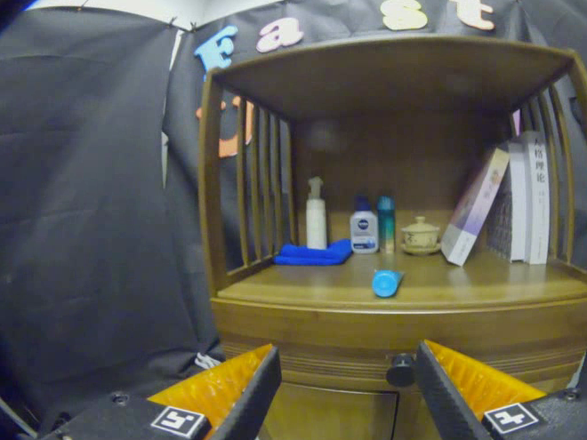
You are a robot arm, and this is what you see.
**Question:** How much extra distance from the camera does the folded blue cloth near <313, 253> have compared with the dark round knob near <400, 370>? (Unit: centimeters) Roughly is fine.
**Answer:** Estimated 30 centimeters.

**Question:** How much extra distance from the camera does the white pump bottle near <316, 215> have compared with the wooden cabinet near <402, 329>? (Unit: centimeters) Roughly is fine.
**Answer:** Estimated 36 centimeters.

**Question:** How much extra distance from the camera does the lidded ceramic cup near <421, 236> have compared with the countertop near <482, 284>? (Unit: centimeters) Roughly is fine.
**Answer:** Estimated 21 centimeters.

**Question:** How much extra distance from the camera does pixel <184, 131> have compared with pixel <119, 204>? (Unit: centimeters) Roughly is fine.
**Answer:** Estimated 15 centimeters.

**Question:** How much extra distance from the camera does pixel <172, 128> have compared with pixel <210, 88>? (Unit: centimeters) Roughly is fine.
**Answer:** Estimated 77 centimeters.

